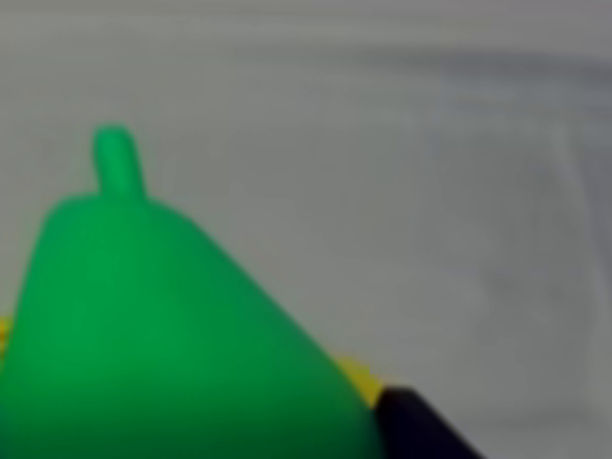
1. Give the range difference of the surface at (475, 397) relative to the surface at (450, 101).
Approximately -8.6 centimetres
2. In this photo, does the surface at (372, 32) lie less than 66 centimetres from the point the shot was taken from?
Yes
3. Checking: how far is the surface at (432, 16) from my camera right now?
Approximately 49.0 centimetres
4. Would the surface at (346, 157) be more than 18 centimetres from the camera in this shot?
Yes
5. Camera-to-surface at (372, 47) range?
Approximately 48.8 centimetres
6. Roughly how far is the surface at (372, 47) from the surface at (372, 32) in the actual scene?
Approximately 0.9 centimetres
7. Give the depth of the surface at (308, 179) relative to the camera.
Approximately 43.6 centimetres
